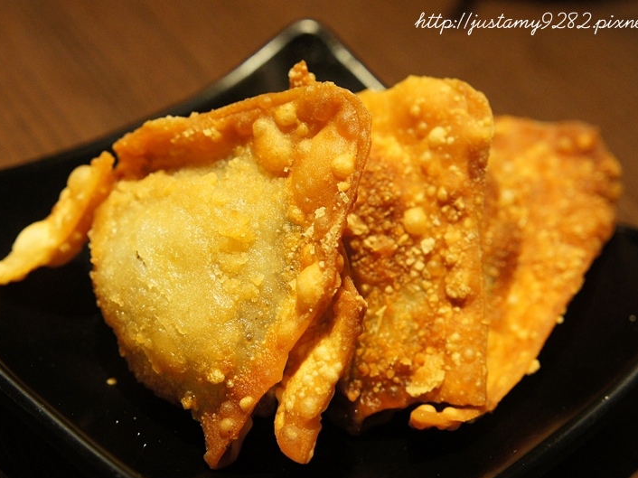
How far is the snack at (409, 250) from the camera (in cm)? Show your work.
Edges: (416, 75), (407, 406)
Actual size ≈ 7.7 cm
Size in the image = sqrt((416 - 407)^2 + (406 - 75)^2) = 331 px
Focal length ≈ 1290 px
Distance from the camera = focal length * actual size / size in the image = 1290 * 7.7 / 331 = 30.0 cm
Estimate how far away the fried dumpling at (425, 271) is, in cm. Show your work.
Edges: (414, 75), (405, 408)
Actual size ≈ 7.7 cm
Size in the image = sqrt((414 - 405)^2 + (408 - 75)^2) = 333 px
Distance from the camera = focal length * actual size / size in the image = 1290 * 7.7 / 333 = 29.8 cm
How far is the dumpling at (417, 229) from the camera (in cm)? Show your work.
Edges: (419, 77), (410, 406)
Actual size ≈ 7.6 cm
Size in the image = sqrt((419 - 410)^2 + (406 - 77)^2) = 329 px
Distance from the camera = focal length * actual size / size in the image = 1290 * 7.6 / 329 = 29.8 cm
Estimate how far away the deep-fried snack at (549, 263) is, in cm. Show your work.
Edges: (504, 116), (493, 407)
Actual size ≈ 7.1 cm
Size in the image = sqrt((504 - 493)^2 + (407 - 116)^2) = 291 px
Distance from the camera = focal length * actual size / size in the image = 1290 * 7.1 / 291 = 31.5 cm
